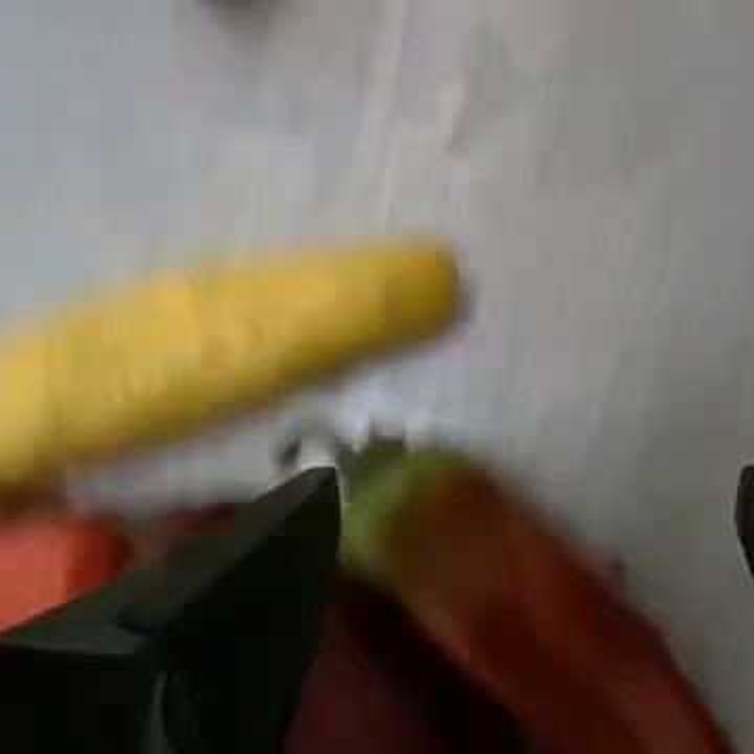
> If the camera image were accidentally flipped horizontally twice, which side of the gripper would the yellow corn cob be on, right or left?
left
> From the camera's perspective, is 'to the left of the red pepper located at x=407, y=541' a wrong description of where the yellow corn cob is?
no
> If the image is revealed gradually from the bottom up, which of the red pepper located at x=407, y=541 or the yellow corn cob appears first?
the red pepper
